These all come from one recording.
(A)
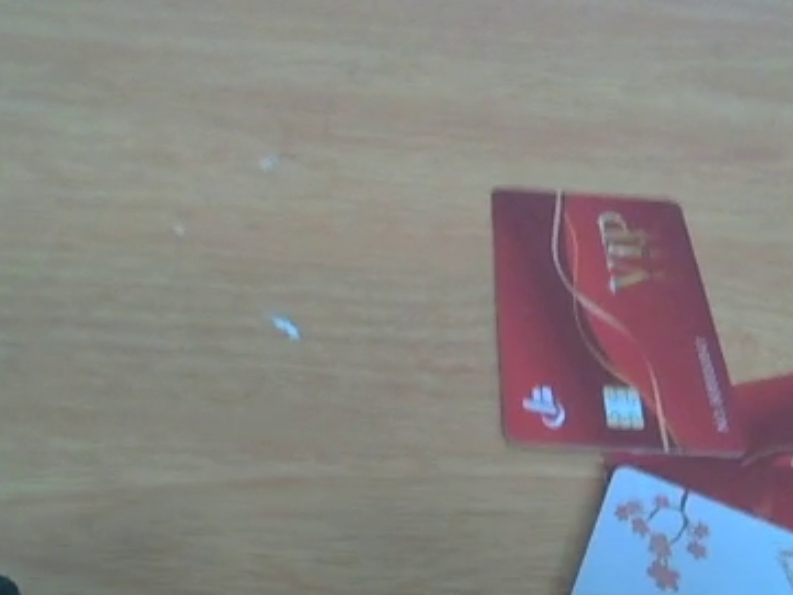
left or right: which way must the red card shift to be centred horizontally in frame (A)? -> Left.
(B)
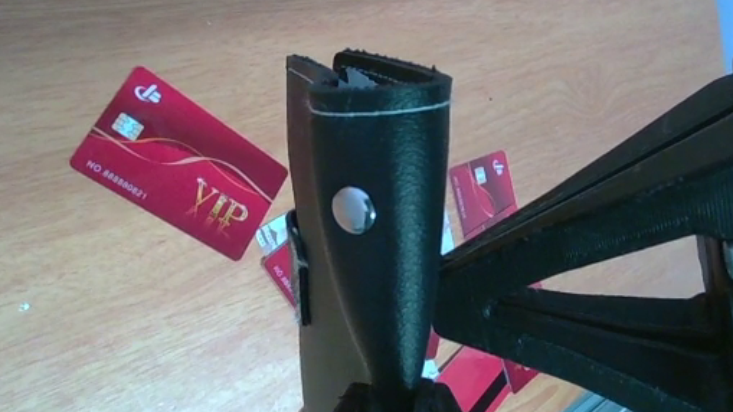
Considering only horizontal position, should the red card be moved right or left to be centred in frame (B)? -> Right.
